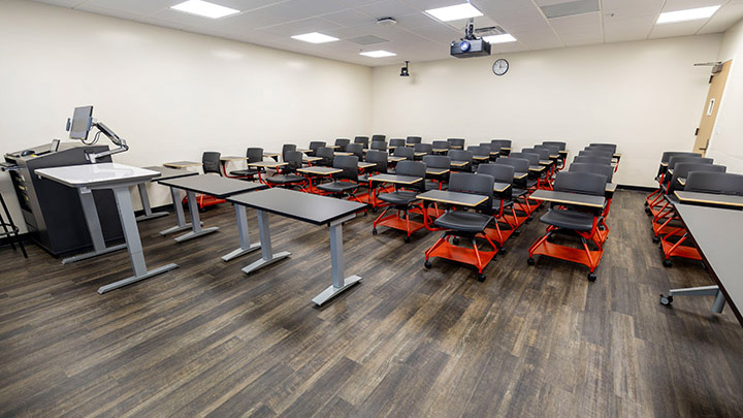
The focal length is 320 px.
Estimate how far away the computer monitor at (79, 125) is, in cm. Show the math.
Opposite edges: (80, 106), (80, 140)
Physical size ≈ 36.3 cm
Apparent size = 140 - 106 = 34 px
Depth = focal length * physical size / apparent size = 320 * 36.3 / 34 = 341.6 cm
